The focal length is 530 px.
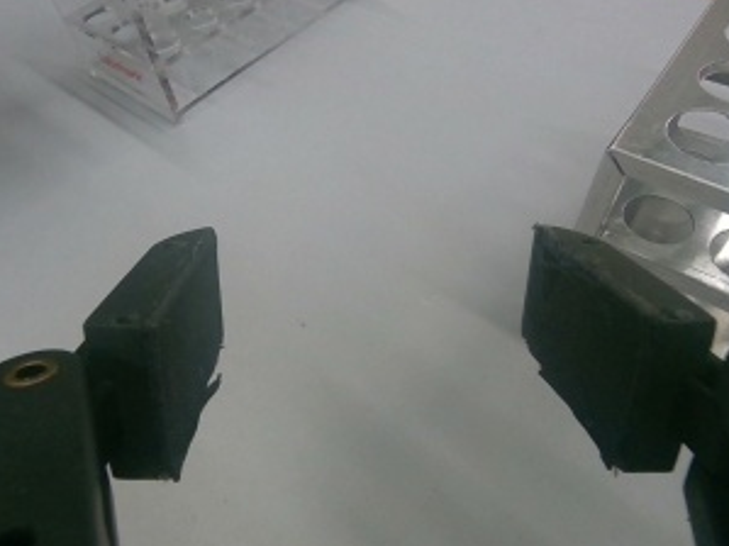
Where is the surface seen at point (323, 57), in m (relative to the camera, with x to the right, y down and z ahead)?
(-0.023, -0.116, 0.284)

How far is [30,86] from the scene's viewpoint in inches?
11.14

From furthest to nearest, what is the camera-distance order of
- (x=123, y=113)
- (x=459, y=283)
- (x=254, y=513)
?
(x=123, y=113) → (x=459, y=283) → (x=254, y=513)

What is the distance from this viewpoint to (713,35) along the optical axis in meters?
0.151

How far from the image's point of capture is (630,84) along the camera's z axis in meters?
0.257

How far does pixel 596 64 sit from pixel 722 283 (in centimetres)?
17.0

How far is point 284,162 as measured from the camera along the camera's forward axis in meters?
0.238

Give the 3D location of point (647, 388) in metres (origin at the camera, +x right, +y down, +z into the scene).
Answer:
(0.038, 0.016, 0.074)

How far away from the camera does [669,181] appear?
125mm

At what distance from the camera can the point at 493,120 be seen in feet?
0.808

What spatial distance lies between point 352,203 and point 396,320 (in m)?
0.059

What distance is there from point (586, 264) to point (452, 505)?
95 millimetres

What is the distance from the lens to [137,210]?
22.4cm

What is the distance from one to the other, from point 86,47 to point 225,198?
134 mm

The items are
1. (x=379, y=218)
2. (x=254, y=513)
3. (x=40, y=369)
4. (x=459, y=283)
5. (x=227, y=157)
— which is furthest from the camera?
(x=227, y=157)

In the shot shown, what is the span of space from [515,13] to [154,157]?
21.1 centimetres

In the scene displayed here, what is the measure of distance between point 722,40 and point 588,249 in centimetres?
10.2

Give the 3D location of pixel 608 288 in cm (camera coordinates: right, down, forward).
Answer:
(3.6, 0.2, 8.0)

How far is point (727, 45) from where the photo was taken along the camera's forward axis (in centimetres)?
14.8

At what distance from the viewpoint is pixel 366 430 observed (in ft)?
0.543

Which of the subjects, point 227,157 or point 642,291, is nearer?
point 642,291

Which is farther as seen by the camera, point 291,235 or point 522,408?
point 291,235

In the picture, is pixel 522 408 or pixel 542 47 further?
pixel 542 47
